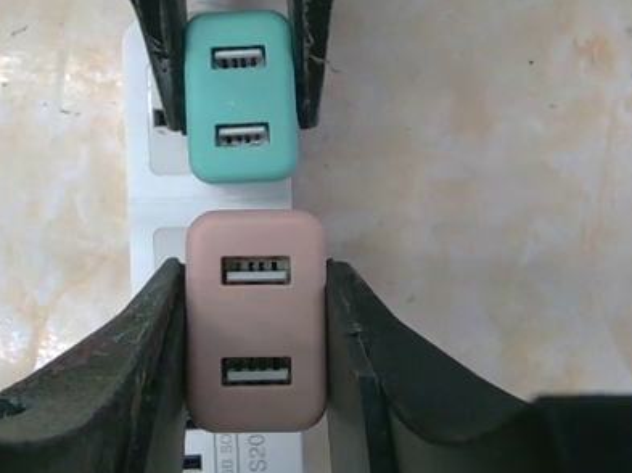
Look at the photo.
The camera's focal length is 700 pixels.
The maximum extent of the teal plug is roughly 3.9 cm.
The span of the teal plug from edge to edge is 2.5 cm.
